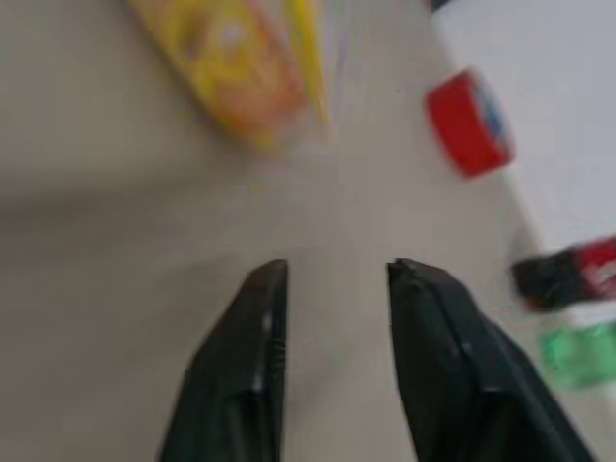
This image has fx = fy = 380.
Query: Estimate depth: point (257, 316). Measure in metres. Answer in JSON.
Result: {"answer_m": 0.068}
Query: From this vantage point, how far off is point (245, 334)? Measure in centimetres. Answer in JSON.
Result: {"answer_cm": 6.4}
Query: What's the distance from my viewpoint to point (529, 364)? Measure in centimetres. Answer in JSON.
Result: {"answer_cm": 6.0}
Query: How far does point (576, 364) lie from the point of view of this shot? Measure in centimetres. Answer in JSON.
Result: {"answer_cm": 37.0}
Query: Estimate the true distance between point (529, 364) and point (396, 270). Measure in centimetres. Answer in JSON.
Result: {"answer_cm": 3.5}
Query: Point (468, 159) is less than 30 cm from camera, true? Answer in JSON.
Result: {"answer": false}
